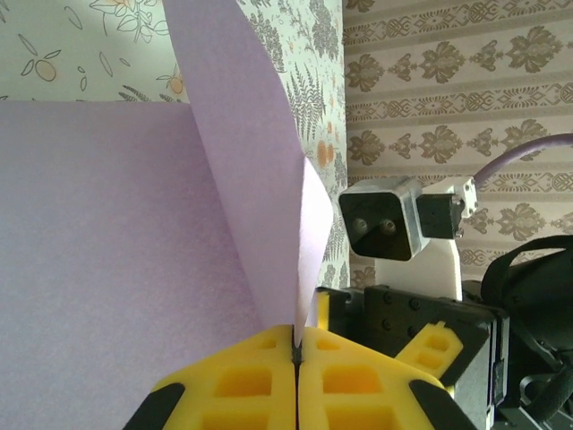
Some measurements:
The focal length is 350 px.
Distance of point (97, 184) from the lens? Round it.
0.15 m.
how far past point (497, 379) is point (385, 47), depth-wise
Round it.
0.47 m.
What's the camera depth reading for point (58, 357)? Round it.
0.13 m.
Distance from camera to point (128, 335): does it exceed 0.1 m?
Yes.
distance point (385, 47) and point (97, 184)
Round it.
0.62 m.
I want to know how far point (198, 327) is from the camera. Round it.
0.13 m.
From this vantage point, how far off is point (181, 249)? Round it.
0.14 m.
